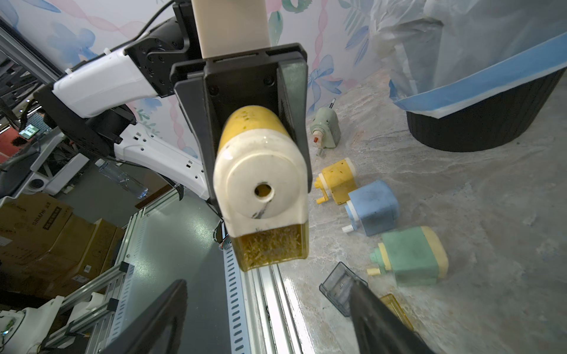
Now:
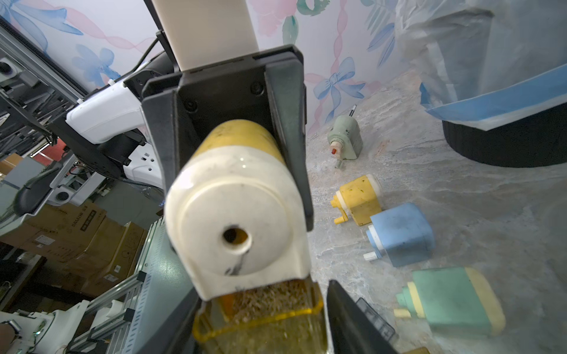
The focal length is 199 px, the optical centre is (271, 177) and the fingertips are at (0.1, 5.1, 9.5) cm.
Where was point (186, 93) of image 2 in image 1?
[211, 80]
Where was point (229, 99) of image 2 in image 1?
[245, 87]
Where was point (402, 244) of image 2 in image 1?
[374, 213]
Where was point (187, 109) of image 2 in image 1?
[210, 93]
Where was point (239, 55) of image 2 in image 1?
[253, 49]
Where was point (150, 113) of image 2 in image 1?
[182, 95]
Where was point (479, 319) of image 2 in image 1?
[430, 263]
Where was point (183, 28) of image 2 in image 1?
[211, 21]
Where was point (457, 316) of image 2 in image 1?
[415, 263]
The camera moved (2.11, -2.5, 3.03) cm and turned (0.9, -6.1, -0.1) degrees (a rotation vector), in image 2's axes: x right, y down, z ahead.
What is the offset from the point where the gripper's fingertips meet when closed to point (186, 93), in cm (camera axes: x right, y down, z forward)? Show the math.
Same point in image 1: (211, 80)
Lens distortion: small
Without the rotation = (211, 80) rotated by (-0.9, 6.1, 0.1) degrees = (234, 86)
Shift in x = 234 - 186 = 48 px
Pixels from centre = 234 - 271 = -37 px
Depth = (focal length * move right - pixels from centre * move ahead) / shift = (199 * 2.11 - (-37) * 3.03) / 48 = (419.89 - (-112.11)) / 48 = 532 / 48 = 11.1 cm
Right of the camera: about -4.7 cm
Down from the camera: about -4.4 cm
From the fingertips = (right, down, depth) - fingertips = (-4.7, -4.4, 11.1) - (0.1, 5.1, 9.5) = (-4.8, -9.5, 1.6) cm
Between the fingers? no
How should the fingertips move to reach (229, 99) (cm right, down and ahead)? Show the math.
Same point in image 1: (245, 87)
Lens distortion: small
Without the rotation = (245, 87) rotated by (-0.9, 6.1, 0.1) degrees = (267, 91)
Shift in x = 267 - 229 = 38 px
Pixels from centre = 267 - 271 = -4 px
Depth = (focal length * move right - pixels from centre * move ahead) / shift = (199 * 2.11 - (-4) * 3.03) / 38 = (419.89 - (-12.12)) / 38 = 432.01 / 38 = 11.4 cm
Right of the camera: about -2.4 cm
Down from the camera: about -4.2 cm
From the fingertips = (right, down, depth) - fingertips = (-2.4, -4.2, 11.4) - (0.1, 5.1, 9.5) = (-2.5, -9.3, 1.9) cm
Between the fingers? no
